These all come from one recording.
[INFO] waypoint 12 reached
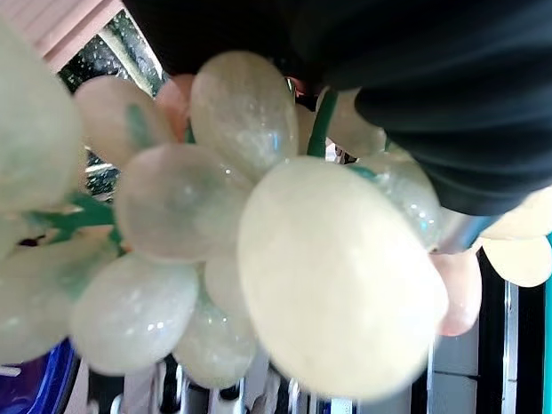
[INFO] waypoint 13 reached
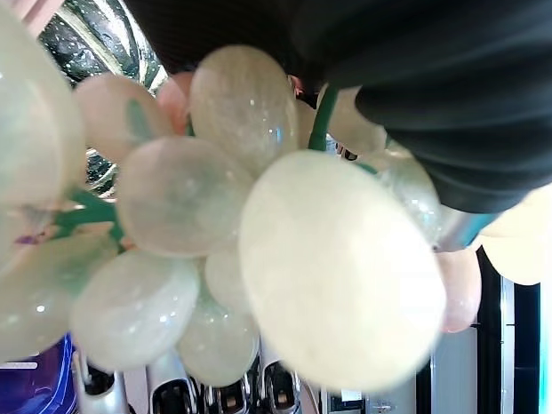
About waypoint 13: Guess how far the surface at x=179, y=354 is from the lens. Around 7.2 cm.
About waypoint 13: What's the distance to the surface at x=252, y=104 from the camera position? Around 6.2 cm.
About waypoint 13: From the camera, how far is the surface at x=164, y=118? Around 6.6 cm.
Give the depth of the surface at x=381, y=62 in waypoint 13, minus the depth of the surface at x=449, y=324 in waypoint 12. -2.9 cm.
